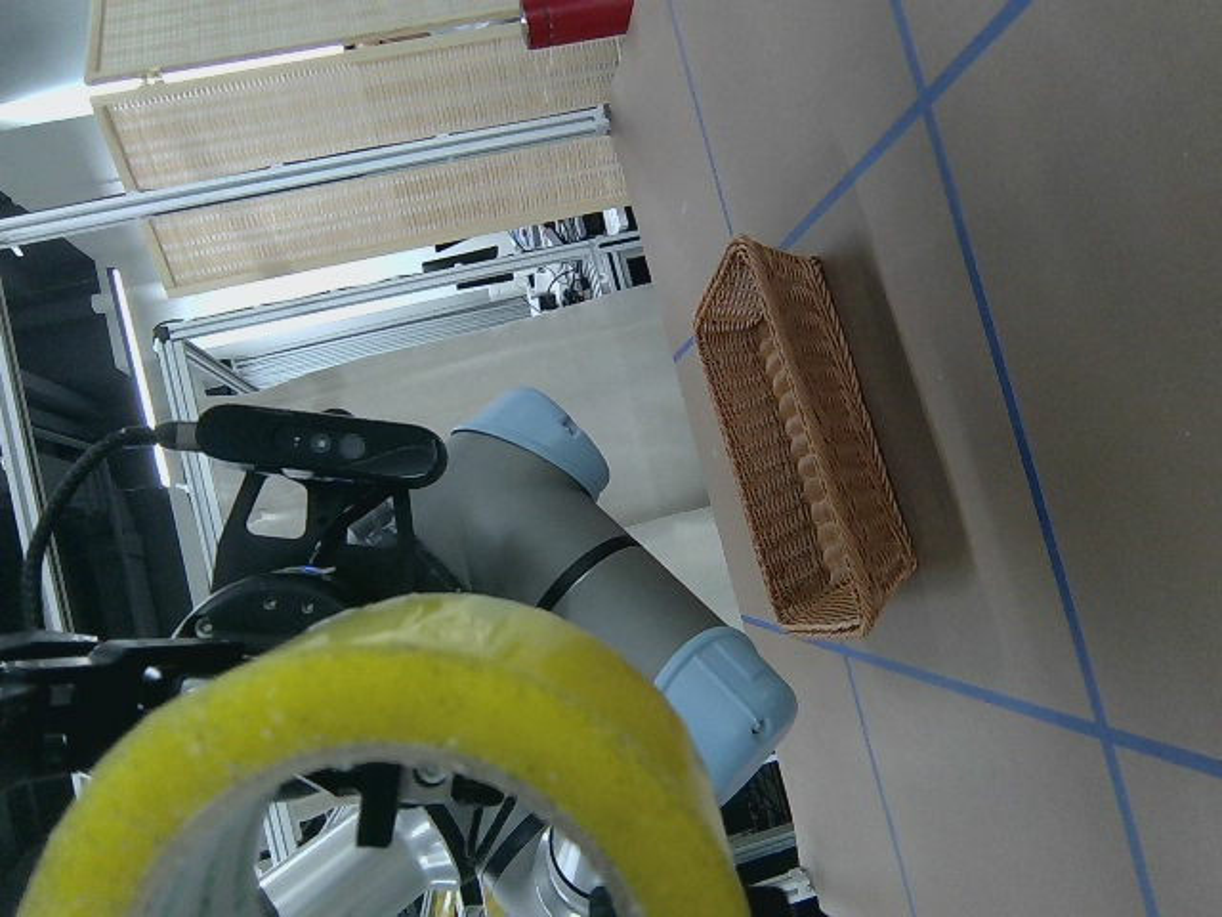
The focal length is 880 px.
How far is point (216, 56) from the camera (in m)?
1.585
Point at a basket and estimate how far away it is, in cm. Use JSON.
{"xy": [795, 467], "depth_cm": 88.9}
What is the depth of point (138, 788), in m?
0.097
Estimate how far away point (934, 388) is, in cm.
60.6
